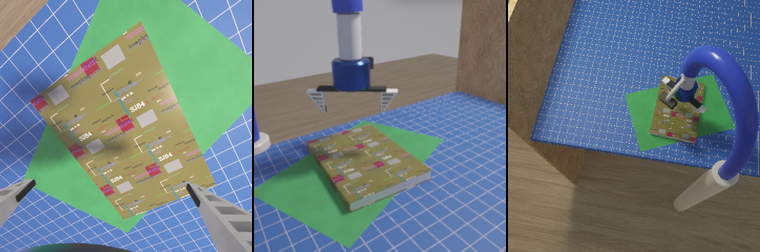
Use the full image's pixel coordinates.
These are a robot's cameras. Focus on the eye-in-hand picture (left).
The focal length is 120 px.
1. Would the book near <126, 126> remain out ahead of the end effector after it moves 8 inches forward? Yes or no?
no
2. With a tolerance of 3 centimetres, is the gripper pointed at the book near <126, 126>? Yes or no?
yes
